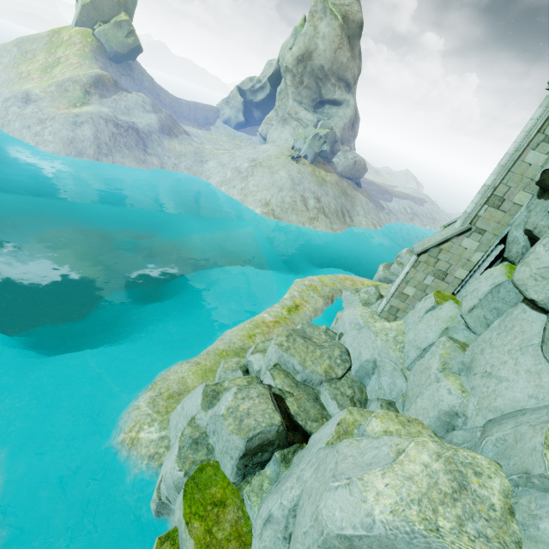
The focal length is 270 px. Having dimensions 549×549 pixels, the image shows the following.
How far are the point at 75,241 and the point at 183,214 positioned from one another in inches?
446

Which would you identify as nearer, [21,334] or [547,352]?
[547,352]

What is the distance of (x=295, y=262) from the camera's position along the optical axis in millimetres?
33156

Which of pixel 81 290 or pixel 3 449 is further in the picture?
pixel 81 290

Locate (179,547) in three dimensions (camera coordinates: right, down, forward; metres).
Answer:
(-2.46, 7.09, 7.12)

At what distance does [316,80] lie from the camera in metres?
45.3

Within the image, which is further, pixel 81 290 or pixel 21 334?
pixel 81 290

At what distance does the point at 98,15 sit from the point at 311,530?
72.5 m

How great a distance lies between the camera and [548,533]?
13.1 feet

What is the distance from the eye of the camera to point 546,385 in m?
5.52

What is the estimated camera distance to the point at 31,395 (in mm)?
11328

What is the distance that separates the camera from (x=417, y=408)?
8.14m

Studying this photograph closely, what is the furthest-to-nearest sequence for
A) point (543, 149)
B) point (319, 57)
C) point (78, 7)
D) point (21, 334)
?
1. point (78, 7)
2. point (319, 57)
3. point (21, 334)
4. point (543, 149)

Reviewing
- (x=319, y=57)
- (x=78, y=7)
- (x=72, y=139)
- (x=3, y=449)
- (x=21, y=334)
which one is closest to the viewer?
(x=3, y=449)

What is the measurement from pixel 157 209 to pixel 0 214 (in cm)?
1391

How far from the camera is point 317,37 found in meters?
42.8

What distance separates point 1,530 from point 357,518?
431 inches

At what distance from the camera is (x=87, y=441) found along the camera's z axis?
10664mm

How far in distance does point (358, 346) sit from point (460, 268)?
5.22 m

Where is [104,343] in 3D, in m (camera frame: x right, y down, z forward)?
(-10.51, 4.26, 16.94)

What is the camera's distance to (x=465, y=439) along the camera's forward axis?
624 cm

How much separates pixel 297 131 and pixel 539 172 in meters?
40.4

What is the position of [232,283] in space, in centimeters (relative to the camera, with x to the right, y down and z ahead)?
(-353, 75, 2280)
